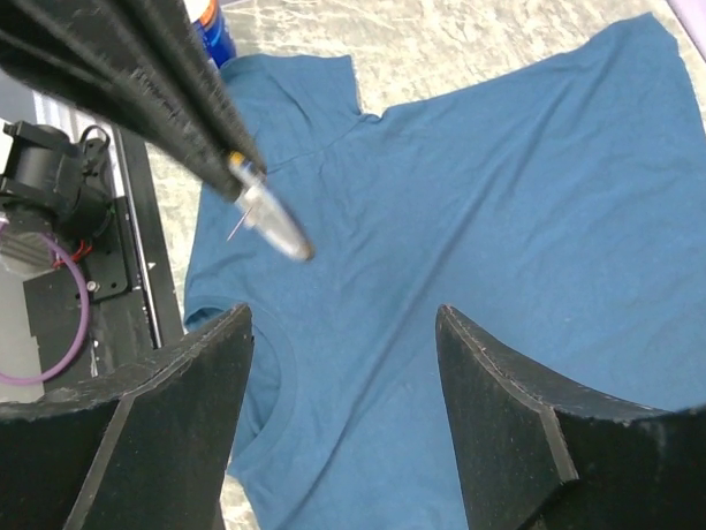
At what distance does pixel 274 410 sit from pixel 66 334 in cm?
24.3

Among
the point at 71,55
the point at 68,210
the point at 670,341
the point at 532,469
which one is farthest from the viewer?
the point at 670,341

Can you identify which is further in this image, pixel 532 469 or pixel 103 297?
pixel 103 297

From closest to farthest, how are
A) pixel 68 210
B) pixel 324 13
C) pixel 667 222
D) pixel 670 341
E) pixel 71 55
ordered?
pixel 71 55, pixel 68 210, pixel 670 341, pixel 667 222, pixel 324 13

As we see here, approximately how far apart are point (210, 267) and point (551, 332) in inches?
14.75

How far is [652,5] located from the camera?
0.587 metres

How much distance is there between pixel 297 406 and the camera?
18.01 inches

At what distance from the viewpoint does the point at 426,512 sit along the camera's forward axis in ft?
1.417

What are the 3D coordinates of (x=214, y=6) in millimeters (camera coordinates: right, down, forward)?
(-153, -287, 496)

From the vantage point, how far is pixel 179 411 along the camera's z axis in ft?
0.300

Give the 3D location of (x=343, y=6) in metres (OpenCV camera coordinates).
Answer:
(-0.013, -0.347, 0.600)

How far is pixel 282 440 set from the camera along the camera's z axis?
446 millimetres

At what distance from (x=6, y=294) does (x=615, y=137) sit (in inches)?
28.62

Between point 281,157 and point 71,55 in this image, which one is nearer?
point 71,55

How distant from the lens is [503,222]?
511 millimetres

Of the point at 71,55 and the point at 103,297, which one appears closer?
the point at 71,55

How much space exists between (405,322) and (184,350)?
39.2 centimetres

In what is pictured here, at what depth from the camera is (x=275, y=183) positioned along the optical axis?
0.525 metres

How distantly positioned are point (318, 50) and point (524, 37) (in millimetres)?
269

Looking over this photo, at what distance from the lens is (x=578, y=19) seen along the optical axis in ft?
1.918

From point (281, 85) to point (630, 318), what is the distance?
19.06 inches

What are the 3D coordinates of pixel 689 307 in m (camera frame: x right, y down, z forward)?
(0.362, 0.045, 0.478)

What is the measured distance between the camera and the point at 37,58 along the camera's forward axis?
0.417 ft
